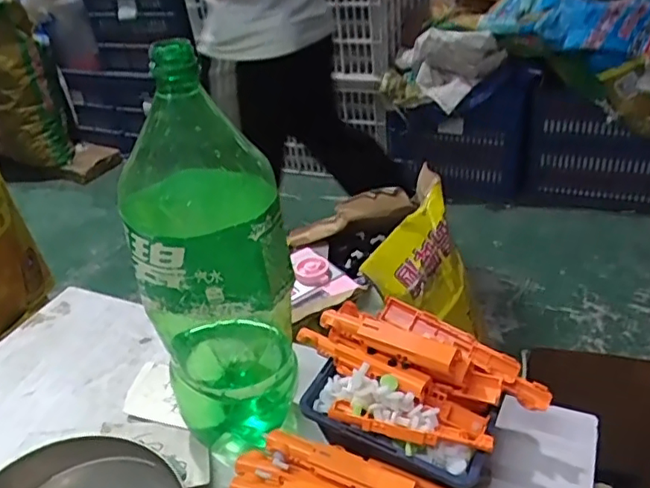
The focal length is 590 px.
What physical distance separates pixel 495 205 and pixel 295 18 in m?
1.065

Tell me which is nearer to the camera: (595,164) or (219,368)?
(219,368)

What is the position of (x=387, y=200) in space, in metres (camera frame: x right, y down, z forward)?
(0.085, -0.059, 0.807)

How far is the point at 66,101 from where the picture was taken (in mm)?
2193

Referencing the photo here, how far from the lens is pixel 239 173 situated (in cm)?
43.5

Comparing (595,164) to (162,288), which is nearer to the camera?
(162,288)

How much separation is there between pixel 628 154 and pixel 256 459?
1.542 m

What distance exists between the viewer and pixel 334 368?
48.0cm

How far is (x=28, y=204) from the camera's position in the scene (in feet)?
6.867

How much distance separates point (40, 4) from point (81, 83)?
28.7 cm

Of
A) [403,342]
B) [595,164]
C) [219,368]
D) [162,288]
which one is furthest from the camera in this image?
[595,164]

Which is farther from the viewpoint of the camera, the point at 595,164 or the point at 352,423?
the point at 595,164

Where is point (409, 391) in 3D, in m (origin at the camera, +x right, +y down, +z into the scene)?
(0.064, 0.112, 0.450)

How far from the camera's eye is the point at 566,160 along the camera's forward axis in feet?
5.606

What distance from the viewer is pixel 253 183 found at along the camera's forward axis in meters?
0.427

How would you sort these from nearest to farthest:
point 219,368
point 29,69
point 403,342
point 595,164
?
point 403,342 < point 219,368 < point 595,164 < point 29,69

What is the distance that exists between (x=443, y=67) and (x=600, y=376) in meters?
0.901

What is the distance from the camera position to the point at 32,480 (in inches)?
15.84

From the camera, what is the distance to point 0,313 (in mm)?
1103

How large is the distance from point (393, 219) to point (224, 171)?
1.380 feet

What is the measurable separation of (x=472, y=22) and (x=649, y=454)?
96.0cm

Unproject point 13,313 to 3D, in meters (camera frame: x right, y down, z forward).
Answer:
(-0.593, 0.131, 1.127)

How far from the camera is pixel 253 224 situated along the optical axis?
0.387 meters
